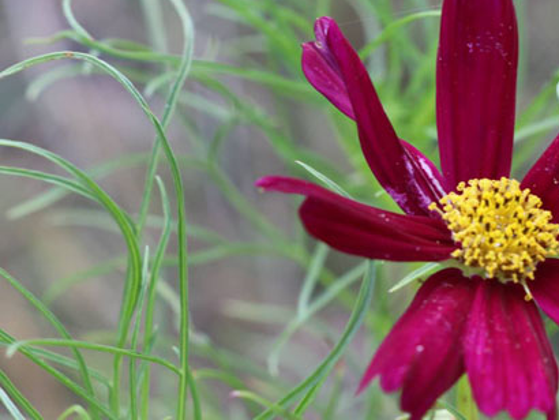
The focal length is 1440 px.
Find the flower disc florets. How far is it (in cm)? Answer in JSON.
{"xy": [499, 228], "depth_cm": 16.2}
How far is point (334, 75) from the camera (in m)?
0.160
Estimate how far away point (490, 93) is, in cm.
17.0
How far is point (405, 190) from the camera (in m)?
0.165
